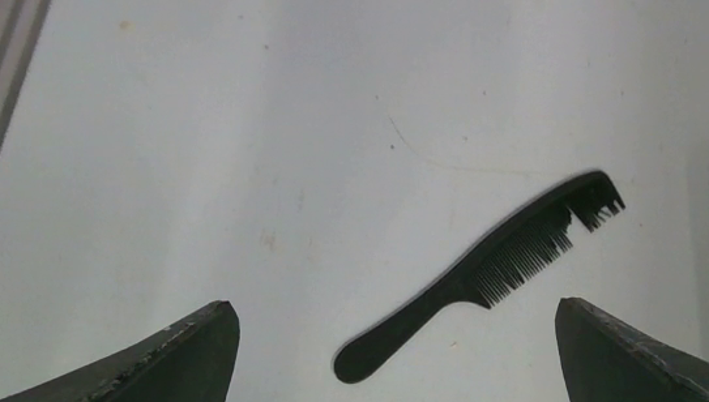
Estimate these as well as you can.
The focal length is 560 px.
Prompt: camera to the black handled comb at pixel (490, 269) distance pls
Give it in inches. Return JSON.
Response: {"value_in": 12.9}

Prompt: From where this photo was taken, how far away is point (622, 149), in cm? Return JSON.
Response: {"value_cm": 34.9}

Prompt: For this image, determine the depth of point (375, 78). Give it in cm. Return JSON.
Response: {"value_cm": 36.6}

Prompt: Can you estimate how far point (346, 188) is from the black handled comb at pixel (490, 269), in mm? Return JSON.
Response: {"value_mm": 99}

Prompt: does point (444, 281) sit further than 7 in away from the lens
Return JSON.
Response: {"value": true}

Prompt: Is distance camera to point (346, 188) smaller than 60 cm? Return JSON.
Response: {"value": true}

